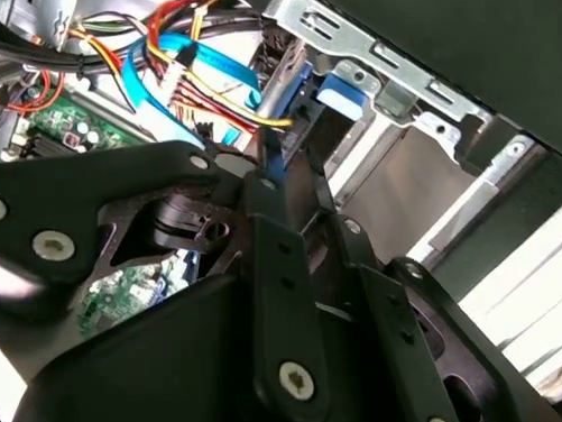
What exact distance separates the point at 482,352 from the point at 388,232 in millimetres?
158

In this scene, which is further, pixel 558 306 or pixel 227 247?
pixel 558 306

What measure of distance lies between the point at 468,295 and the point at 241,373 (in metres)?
0.135

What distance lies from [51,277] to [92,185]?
0.025 meters

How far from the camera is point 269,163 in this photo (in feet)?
0.425

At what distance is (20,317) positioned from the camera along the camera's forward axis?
6.7 centimetres

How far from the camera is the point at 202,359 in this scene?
7.1cm

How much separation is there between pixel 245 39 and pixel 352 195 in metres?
0.140

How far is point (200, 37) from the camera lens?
23.0 cm

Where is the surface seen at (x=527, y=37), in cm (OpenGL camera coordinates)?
(7.3, 5.1, -13.3)

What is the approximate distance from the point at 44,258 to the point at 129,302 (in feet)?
1.158

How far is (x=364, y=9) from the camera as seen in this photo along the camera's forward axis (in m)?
0.130

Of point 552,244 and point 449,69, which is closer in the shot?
point 449,69

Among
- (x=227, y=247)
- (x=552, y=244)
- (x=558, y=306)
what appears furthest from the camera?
(x=558, y=306)

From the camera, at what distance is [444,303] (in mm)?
116

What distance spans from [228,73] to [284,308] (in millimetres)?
150

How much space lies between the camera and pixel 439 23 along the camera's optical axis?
0.132 metres

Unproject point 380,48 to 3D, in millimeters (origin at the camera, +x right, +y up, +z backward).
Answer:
(32, 52, -141)

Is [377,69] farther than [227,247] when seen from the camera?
Yes

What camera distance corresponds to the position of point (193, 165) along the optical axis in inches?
4.16

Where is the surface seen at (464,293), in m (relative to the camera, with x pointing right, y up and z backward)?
(0.071, -0.032, -0.178)

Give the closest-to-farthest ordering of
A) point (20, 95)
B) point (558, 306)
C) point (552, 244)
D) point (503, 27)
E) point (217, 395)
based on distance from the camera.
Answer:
point (217, 395) < point (503, 27) < point (20, 95) < point (552, 244) < point (558, 306)

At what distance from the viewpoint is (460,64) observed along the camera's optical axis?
0.450 feet
